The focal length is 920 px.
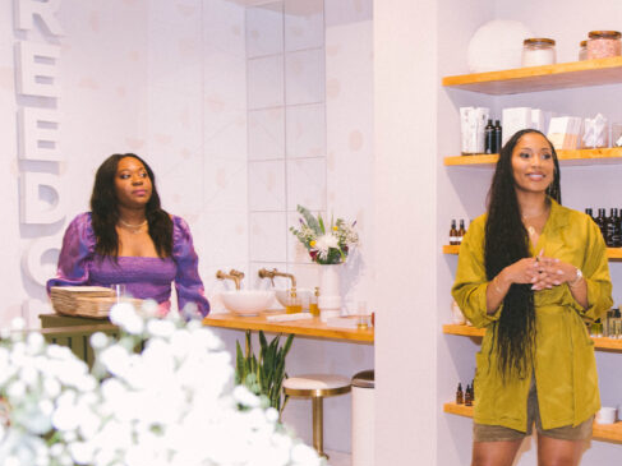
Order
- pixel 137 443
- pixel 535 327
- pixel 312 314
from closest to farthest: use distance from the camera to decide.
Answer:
1. pixel 137 443
2. pixel 535 327
3. pixel 312 314

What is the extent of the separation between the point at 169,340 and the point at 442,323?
3216 mm

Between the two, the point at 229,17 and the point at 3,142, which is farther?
the point at 229,17

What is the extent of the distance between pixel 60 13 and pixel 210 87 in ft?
3.32

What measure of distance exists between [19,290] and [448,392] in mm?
2292

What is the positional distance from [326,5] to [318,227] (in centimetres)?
128

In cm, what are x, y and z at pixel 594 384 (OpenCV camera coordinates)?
(96, 51, 303)

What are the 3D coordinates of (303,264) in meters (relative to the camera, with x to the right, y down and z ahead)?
(-0.04, 0.19, 5.46)

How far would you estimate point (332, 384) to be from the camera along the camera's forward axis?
4819 mm

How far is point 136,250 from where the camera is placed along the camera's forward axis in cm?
391

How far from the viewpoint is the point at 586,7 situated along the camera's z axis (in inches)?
161

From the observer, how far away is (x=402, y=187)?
168 inches

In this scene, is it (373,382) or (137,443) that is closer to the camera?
(137,443)

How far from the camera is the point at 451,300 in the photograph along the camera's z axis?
420 cm

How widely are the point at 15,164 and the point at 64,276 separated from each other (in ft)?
4.02

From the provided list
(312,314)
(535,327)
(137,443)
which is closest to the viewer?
(137,443)

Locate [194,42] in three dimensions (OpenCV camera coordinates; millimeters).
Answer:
(-699, -1153, 5600)

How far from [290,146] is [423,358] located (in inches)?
72.7

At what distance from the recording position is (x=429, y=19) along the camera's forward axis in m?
4.13

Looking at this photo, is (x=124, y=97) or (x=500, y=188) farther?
(x=124, y=97)

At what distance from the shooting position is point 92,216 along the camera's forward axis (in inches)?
154

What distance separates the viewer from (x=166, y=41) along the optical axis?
18.0 feet

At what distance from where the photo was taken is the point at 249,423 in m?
0.96
